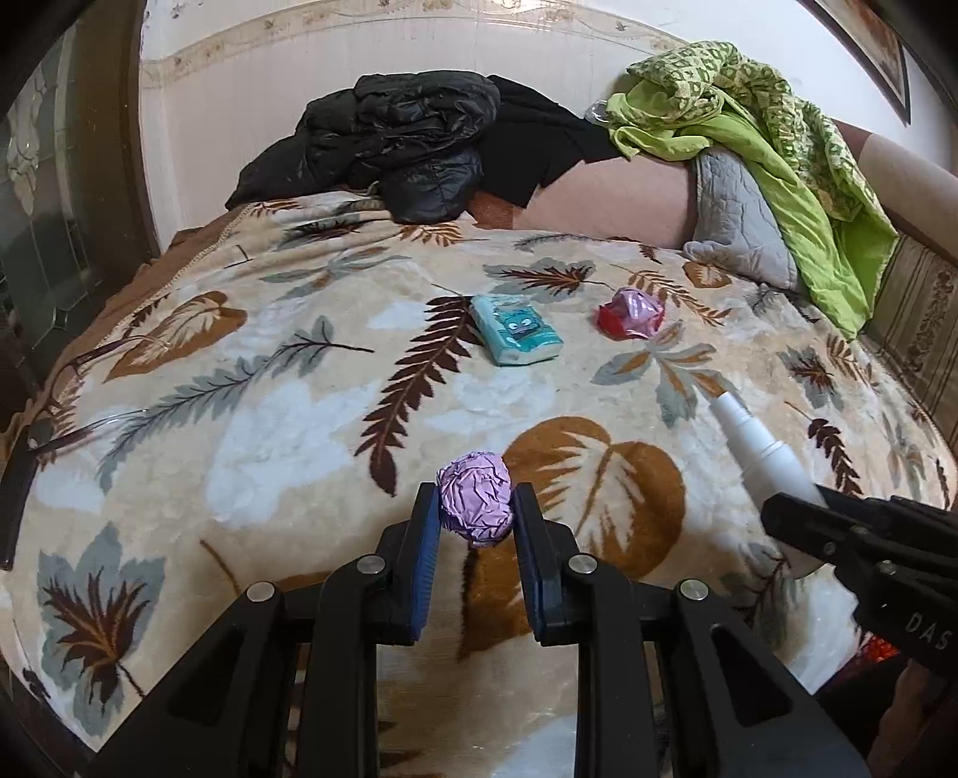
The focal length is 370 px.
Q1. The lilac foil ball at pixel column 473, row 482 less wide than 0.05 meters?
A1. Yes.

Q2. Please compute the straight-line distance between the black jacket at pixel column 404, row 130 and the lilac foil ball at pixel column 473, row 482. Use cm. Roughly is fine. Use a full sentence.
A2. Between the black jacket at pixel column 404, row 130 and the lilac foil ball at pixel column 473, row 482, the distance is 62 centimeters.

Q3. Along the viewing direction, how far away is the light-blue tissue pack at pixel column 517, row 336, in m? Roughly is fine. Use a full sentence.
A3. In this image, the depth of the light-blue tissue pack at pixel column 517, row 336 is roughly 0.28 meters.

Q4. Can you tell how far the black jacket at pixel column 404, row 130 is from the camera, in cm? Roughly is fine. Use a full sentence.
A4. The black jacket at pixel column 404, row 130 appears at a camera distance of 49 centimeters.

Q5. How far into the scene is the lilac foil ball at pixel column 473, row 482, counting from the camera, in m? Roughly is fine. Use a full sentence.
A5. The depth of the lilac foil ball at pixel column 473, row 482 is 0.11 meters.

